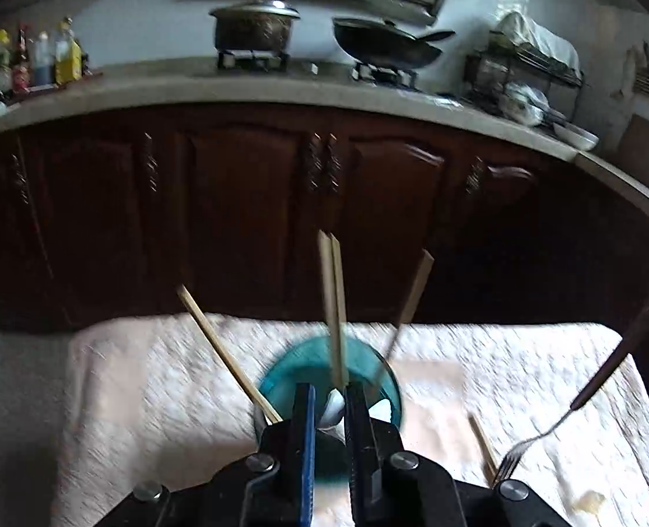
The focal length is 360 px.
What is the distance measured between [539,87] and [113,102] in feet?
5.403

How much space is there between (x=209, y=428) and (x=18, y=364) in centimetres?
108.5

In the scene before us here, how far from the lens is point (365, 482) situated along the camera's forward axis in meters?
0.071

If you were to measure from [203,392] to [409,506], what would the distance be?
339 millimetres

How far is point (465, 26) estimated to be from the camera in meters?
1.131

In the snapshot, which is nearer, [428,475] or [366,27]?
[428,475]

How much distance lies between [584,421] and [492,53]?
133.8 centimetres

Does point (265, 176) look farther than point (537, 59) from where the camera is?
No

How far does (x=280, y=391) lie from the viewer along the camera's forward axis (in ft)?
0.923

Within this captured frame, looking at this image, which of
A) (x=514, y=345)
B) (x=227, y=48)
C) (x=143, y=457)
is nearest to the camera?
(x=143, y=457)

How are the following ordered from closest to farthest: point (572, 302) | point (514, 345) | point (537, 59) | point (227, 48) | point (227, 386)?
point (227, 386) < point (514, 345) < point (227, 48) < point (572, 302) < point (537, 59)

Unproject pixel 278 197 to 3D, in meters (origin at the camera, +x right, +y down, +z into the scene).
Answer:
(-0.115, -0.166, 0.886)

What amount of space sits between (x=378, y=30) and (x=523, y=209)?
0.691 meters

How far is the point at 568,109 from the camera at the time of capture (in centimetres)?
119.7

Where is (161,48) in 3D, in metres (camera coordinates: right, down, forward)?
(-0.584, -0.803, 1.041)

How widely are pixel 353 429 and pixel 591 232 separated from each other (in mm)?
1114

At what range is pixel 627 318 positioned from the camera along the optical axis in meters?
0.715

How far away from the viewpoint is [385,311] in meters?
1.169

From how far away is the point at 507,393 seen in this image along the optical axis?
42.2cm

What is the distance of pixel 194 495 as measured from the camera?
2.61 inches

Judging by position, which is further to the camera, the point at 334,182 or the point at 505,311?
the point at 505,311

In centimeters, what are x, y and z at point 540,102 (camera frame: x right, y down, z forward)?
(82.4, -64.4, 110.0)

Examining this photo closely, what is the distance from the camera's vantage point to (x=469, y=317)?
1248 mm
